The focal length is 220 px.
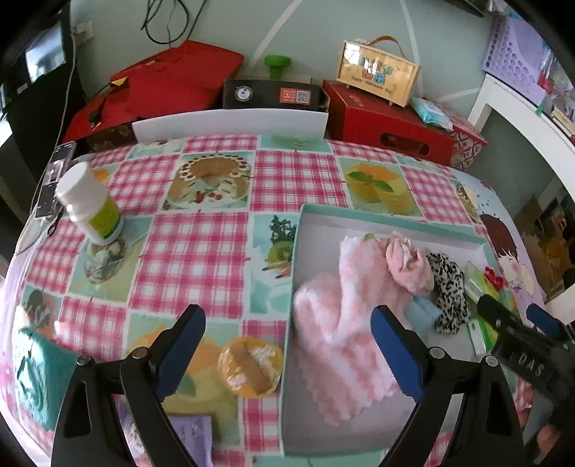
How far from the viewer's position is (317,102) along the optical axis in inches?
13.81

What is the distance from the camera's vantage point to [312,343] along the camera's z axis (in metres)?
0.157

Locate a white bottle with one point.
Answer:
(89,205)

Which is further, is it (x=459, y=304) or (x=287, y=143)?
(x=287, y=143)

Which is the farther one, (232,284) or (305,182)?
(305,182)

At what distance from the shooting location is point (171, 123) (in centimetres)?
34.2

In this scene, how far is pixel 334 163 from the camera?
313mm

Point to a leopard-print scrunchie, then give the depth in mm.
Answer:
(449,291), 177 mm

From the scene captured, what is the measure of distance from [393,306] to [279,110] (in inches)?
14.39

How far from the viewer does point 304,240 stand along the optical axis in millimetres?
230

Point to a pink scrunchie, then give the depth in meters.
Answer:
(409, 266), 0.133 meters

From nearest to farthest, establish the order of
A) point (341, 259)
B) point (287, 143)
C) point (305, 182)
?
point (341, 259) < point (305, 182) < point (287, 143)

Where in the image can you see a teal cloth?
[35, 374]

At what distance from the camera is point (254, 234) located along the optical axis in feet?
0.776

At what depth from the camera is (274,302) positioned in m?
0.197

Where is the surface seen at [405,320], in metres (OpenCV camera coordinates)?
(0.097, 0.060, 0.155)

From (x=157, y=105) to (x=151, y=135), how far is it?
0.232ft

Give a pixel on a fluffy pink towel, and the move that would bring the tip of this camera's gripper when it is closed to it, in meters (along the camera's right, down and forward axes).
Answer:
(345, 331), offset (0.037, 0.019, 0.000)

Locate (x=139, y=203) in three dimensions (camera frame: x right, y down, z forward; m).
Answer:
(-0.202, -0.060, 0.250)

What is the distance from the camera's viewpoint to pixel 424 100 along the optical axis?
0.429 meters

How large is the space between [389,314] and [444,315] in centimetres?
13.2

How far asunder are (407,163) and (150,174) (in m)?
0.442

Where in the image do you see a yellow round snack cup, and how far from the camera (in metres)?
[249, 366], 0.148 metres
